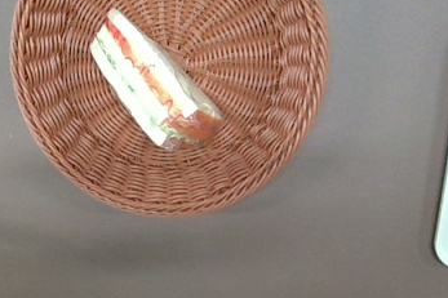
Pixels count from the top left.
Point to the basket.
(266, 139)

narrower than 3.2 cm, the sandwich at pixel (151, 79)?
no

